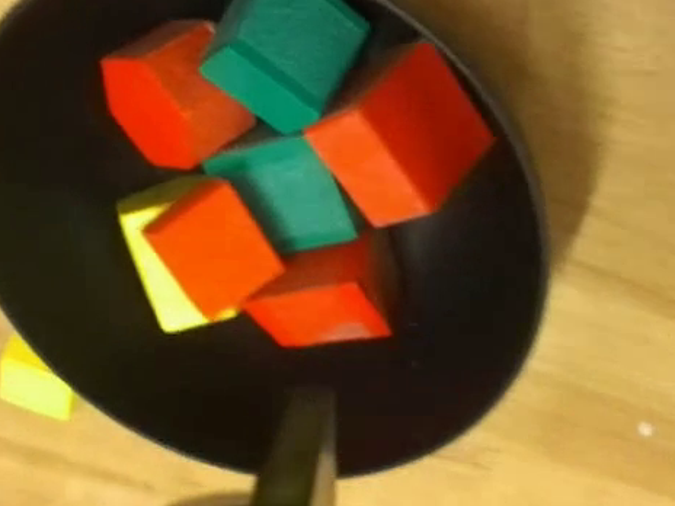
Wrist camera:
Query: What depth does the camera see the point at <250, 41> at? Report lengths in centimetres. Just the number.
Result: 29.2
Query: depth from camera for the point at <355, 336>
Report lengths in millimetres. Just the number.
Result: 347
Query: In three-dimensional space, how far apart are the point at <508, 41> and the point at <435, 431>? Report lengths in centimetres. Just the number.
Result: 11.9
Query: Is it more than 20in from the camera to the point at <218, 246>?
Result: No
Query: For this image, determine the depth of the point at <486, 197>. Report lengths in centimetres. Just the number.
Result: 32.7
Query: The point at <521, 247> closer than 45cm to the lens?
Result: Yes
